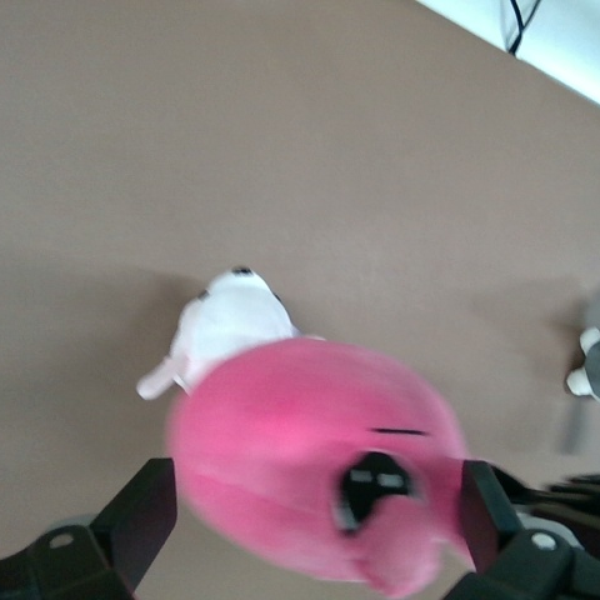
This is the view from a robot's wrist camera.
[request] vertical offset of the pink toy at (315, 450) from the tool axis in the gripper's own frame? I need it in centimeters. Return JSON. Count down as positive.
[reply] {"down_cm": -1.2}
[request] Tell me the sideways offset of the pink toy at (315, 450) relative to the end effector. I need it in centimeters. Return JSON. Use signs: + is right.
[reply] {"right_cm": -0.1}
